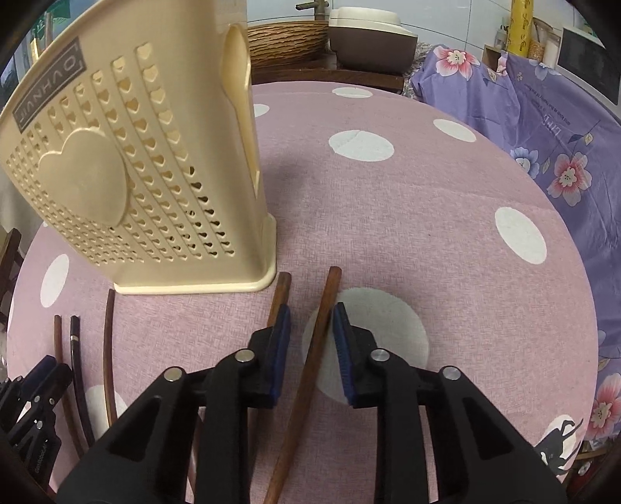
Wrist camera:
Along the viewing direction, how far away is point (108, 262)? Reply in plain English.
In camera coordinates, point (108, 262) has a depth of 10.9 centimetres.
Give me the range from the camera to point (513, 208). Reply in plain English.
Along the camera's viewing axis, point (513, 208) is 17.8 centimetres out.
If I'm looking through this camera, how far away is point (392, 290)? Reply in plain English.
From the viewpoint of this photo, point (392, 290) is 13.7 centimetres away.
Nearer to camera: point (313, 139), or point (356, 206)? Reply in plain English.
In the comparison between point (313, 139) and point (356, 206), the closer to the camera is point (356, 206).
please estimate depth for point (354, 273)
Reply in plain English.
Seen from the camera, point (354, 273) lies at a depth of 14.4 centimetres.
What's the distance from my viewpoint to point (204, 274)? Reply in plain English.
The estimated depth of point (204, 274) from the camera is 12.5 centimetres.
